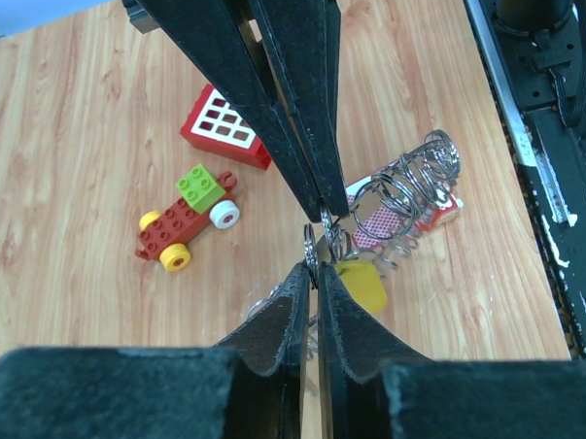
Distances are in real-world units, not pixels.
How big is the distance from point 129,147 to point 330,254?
1.380 feet

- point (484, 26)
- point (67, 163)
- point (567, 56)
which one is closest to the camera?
point (567, 56)

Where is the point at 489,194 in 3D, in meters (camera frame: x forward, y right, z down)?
(0.349, 0.168, -0.021)

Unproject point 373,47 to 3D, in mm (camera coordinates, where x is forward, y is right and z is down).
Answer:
(440, 85, -182)

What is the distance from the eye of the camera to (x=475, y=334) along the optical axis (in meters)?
0.316

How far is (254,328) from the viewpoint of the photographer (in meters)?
0.090

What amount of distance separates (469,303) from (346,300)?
25.5 centimetres

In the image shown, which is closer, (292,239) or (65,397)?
(65,397)

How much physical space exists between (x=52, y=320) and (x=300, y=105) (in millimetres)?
445

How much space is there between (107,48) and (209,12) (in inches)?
22.27

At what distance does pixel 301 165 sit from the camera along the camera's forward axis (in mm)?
127

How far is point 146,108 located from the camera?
51.7 centimetres

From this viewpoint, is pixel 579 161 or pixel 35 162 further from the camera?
pixel 35 162

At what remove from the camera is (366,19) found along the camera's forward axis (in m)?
0.456

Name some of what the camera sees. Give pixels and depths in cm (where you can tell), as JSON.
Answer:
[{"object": "red patterned card", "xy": [385, 222]}, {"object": "silver ring", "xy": [310, 247]}, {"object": "keyring", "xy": [413, 176]}, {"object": "black rail", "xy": [578, 181], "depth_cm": 32.9}]

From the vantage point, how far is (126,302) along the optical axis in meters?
0.430

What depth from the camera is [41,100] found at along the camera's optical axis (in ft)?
1.928

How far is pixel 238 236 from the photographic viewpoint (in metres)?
0.415
